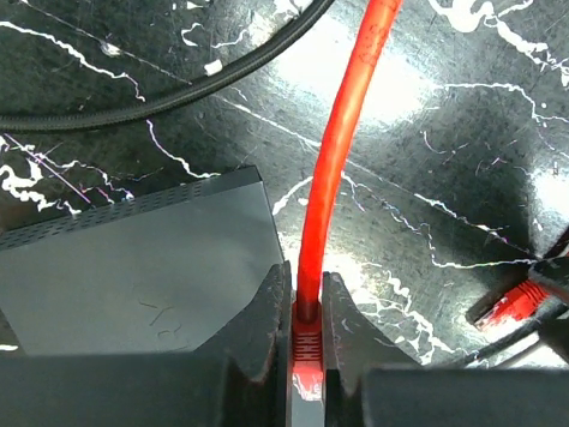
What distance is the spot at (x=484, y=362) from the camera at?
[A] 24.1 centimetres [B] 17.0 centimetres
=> [A]
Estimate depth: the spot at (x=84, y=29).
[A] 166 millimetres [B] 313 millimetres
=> [A]
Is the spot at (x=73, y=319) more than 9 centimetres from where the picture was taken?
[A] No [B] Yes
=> [B]
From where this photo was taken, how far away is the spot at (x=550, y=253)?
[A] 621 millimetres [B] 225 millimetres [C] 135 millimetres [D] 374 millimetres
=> [B]
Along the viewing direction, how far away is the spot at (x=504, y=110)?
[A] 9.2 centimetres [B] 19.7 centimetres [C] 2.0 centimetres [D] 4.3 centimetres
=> [B]
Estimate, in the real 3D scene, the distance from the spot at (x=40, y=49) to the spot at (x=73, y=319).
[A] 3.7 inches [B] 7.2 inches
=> [A]
